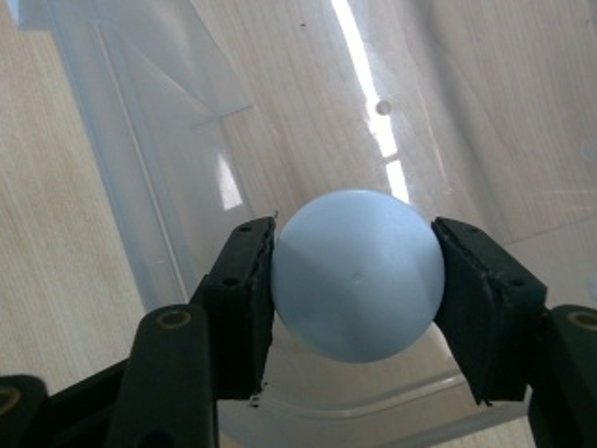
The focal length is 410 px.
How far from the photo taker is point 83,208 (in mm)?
182

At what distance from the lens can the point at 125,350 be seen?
183mm

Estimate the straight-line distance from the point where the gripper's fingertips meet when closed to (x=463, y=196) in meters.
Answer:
0.08

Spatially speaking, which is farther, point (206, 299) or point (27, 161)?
point (27, 161)

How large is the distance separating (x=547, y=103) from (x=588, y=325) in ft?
0.46

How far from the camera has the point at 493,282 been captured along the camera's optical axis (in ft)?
0.23

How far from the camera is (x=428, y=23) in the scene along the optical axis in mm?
169

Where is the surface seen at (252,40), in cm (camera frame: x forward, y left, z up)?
(17.3, 1.9, 7.8)

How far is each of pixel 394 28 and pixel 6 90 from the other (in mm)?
170

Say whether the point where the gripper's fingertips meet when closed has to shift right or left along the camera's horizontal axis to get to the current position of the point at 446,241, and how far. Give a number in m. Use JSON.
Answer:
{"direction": "right", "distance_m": 0.018}

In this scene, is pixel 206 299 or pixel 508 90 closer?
pixel 206 299

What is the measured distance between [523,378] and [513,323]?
0.037ft

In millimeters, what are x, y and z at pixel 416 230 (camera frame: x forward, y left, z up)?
(85, -25, -1)

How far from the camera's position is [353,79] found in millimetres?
172

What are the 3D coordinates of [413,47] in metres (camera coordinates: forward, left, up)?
(0.170, -0.049, 0.075)

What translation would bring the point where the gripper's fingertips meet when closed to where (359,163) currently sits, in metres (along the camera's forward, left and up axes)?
(0.061, -0.012, 0.032)

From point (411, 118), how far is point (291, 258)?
112 mm

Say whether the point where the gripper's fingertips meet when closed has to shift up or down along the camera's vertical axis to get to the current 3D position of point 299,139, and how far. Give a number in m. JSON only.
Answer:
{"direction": "up", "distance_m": 0.043}

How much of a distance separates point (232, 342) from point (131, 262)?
0.12 metres

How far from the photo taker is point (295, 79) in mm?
173

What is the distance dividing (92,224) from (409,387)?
15.7cm

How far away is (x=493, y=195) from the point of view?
17.1 centimetres

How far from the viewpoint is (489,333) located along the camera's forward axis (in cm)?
7.0

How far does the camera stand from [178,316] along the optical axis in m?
0.07
